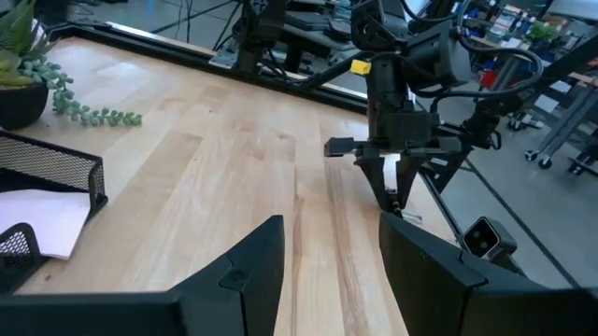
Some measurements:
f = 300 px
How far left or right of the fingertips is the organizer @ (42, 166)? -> Left: 25.4 centimetres
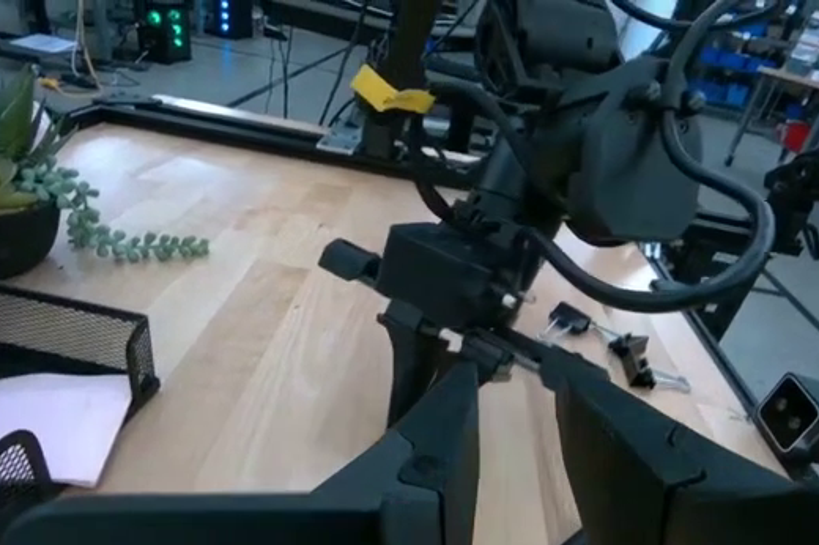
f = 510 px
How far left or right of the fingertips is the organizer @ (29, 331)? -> Left: 26.7 centimetres
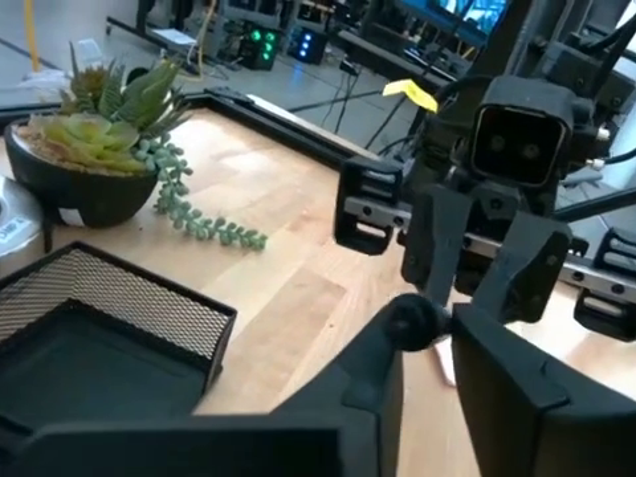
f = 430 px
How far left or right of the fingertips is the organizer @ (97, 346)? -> Left: 17.5 centimetres
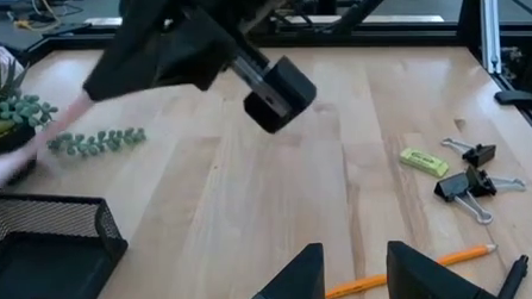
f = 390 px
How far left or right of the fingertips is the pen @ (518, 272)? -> Right: 14.2 centimetres
